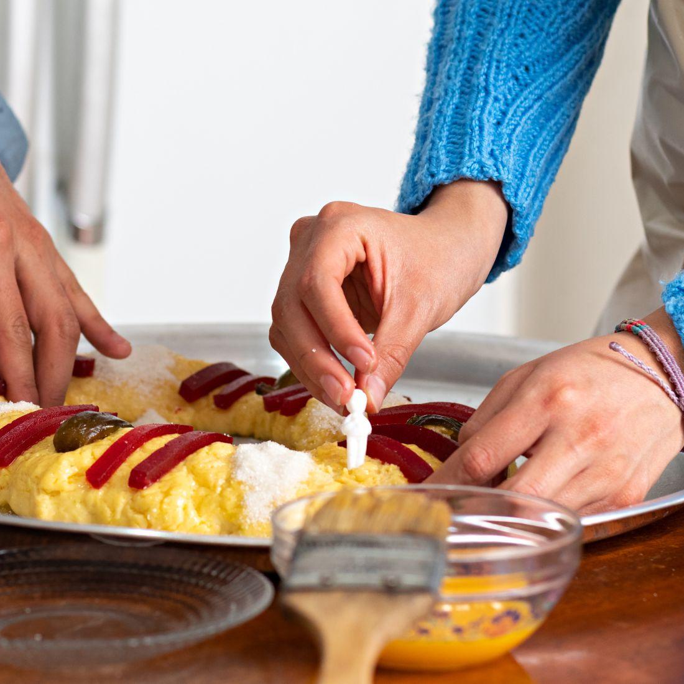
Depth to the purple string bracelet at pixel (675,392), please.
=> It's roughly 73 cm from the lens.
